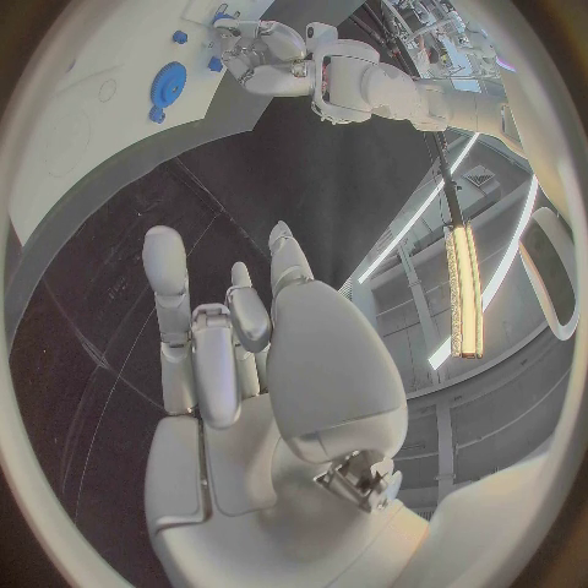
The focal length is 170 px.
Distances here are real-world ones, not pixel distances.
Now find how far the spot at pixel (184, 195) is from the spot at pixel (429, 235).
about 3.74 meters
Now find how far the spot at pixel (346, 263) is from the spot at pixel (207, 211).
about 1.07 meters
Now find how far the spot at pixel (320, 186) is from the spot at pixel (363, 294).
about 2.03 meters
